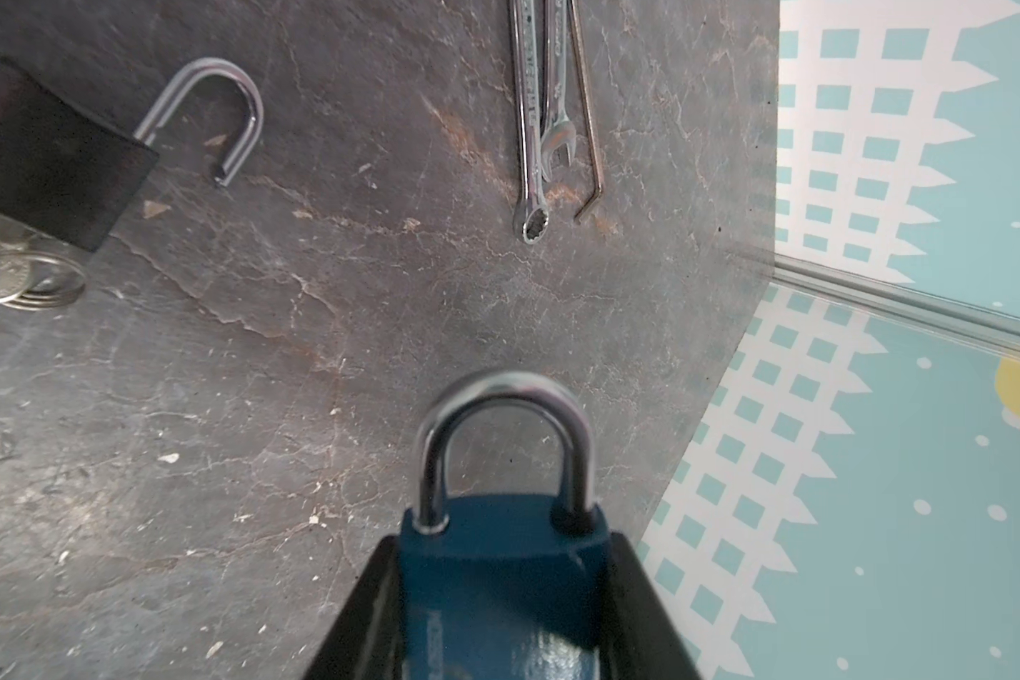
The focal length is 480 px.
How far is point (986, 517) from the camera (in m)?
0.529
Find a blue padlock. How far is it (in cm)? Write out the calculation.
Position in the image: (503, 558)
Edges: (399, 540), (608, 540)
Size in the image = 608 − 399 = 209 px
Physical size ≈ 3.7 cm
Depth = focal length × physical size ÷ size in the image = 480 × 3.7 ÷ 209 = 8.5 cm
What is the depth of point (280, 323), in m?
0.169
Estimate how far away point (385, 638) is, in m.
0.075
